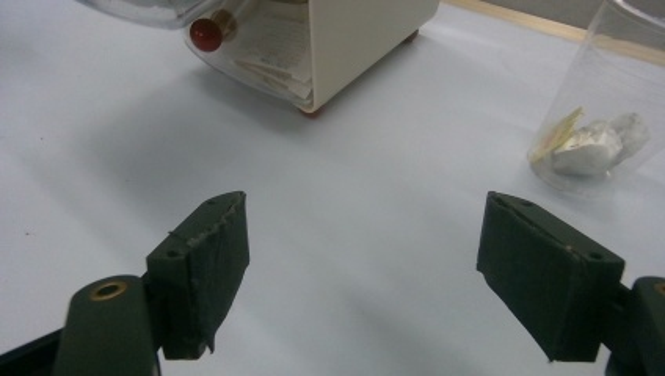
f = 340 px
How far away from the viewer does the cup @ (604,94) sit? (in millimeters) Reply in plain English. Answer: Around 150 millimeters.
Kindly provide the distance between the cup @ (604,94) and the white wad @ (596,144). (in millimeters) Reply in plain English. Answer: Looks like 28 millimeters.
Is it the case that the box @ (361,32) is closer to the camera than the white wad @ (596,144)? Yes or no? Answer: No
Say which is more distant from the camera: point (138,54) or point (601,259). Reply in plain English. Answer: Point (138,54) is further away.
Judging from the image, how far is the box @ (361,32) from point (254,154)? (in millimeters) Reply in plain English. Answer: My estimate is 97 millimeters.
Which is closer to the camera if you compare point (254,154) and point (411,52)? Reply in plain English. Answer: Point (254,154), it seems.
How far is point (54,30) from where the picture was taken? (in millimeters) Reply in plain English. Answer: Roughly 302 millimeters.
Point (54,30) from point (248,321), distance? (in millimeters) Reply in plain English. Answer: My estimate is 329 millimeters.
